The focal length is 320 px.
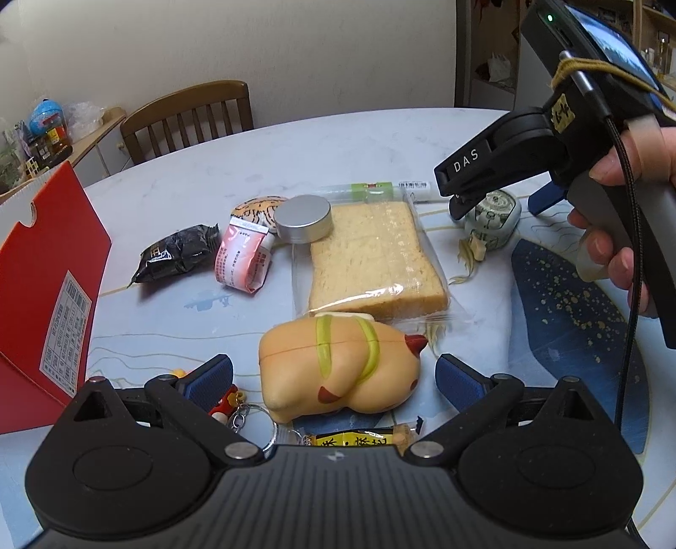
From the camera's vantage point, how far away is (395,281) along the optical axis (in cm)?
18.0

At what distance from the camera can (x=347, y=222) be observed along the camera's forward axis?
8.79 inches

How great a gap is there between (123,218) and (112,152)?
0.655 m

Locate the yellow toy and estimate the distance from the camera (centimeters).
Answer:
[338, 367], 12.5 centimeters

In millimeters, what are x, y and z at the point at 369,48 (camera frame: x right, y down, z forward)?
(128, -845, 920)

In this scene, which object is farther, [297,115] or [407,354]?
[297,115]

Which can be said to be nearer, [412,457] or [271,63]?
[412,457]

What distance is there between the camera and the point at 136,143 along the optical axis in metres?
0.836

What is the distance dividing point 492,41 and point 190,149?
2951mm

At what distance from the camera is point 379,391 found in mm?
129

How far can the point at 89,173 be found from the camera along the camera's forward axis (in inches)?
23.14

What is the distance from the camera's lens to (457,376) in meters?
0.112

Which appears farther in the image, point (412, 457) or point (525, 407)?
point (525, 407)

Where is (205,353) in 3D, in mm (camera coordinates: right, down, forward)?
(-81, 45, 183)

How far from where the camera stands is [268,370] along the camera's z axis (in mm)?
127

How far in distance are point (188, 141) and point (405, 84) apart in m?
0.849

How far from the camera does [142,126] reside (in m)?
0.813

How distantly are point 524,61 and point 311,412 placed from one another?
272.9 centimetres
